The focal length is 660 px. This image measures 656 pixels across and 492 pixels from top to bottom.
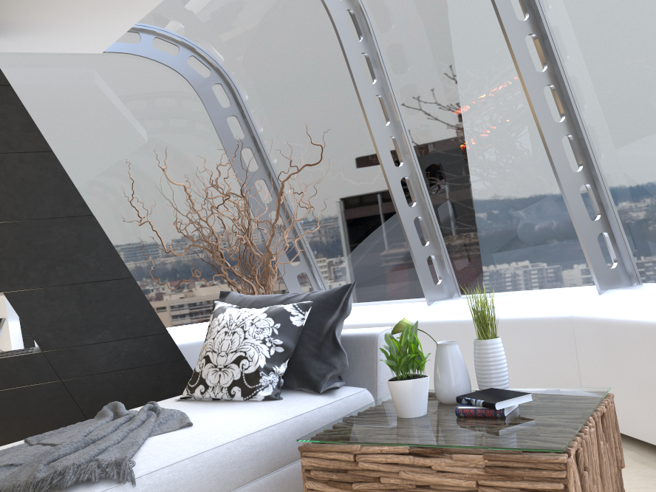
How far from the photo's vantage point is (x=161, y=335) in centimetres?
437

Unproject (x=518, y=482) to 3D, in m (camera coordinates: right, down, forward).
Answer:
(0.57, 0.72, 1.99)

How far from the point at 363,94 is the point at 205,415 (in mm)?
2450

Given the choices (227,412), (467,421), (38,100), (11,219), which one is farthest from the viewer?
(38,100)

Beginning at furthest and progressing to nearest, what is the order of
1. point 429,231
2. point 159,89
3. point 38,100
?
point 159,89
point 38,100
point 429,231

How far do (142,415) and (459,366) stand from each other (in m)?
1.36

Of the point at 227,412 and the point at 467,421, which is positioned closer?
the point at 467,421

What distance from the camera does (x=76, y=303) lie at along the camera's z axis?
13.7 ft

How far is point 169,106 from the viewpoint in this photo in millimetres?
5470

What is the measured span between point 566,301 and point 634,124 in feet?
3.49

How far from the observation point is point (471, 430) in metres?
2.27

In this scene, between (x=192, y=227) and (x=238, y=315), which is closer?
(x=238, y=315)

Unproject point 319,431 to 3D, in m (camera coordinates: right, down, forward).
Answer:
(-0.03, 0.71, 2.51)

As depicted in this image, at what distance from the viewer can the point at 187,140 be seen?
5499mm

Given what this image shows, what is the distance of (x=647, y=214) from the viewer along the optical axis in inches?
139

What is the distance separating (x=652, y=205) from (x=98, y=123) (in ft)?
13.2

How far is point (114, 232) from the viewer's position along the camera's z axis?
205 inches

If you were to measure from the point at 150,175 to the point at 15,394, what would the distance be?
208 centimetres

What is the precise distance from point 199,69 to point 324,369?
3337mm

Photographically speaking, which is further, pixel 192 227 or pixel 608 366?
pixel 192 227

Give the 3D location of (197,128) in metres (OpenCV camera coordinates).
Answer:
(-1.11, -1.00, 5.54)

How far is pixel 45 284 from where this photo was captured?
4.12 metres

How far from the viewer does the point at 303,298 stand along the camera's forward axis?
3.55 m
